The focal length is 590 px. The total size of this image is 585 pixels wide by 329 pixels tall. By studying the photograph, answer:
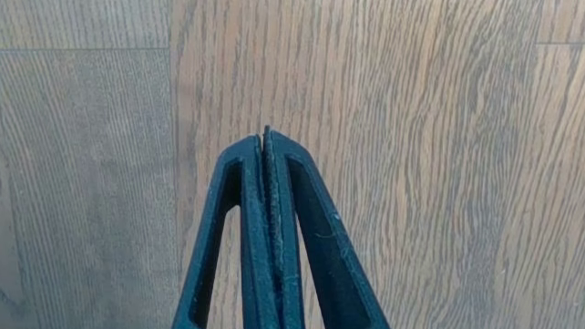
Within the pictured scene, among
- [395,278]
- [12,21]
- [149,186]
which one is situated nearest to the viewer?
[12,21]

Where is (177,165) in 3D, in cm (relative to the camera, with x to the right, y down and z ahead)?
(-8.8, 0.0, 42.7)

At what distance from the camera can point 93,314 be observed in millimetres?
464

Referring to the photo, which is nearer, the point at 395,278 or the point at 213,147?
the point at 213,147

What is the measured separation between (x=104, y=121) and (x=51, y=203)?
8.0cm

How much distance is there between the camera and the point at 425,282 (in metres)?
0.484

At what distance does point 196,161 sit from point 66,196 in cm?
10.4

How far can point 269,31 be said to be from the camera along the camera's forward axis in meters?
0.401

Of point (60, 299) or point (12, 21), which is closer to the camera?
point (12, 21)

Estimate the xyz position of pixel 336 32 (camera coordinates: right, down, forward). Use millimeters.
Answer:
(27, -90, 406)

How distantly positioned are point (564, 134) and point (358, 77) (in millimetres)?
161

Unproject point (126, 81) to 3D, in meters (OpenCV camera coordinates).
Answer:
(-0.119, -0.059, 0.402)

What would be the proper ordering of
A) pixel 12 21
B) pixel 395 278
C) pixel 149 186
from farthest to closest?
pixel 395 278
pixel 149 186
pixel 12 21

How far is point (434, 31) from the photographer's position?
414 millimetres

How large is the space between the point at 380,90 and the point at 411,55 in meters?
0.031

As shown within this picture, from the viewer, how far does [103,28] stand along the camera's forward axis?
389 mm

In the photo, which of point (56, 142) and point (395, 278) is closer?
point (56, 142)

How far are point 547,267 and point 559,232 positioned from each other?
3.1 cm

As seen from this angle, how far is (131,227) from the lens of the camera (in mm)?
440

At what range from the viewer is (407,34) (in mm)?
412

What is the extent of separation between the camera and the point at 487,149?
0.449 meters

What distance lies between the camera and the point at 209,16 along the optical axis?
394 mm
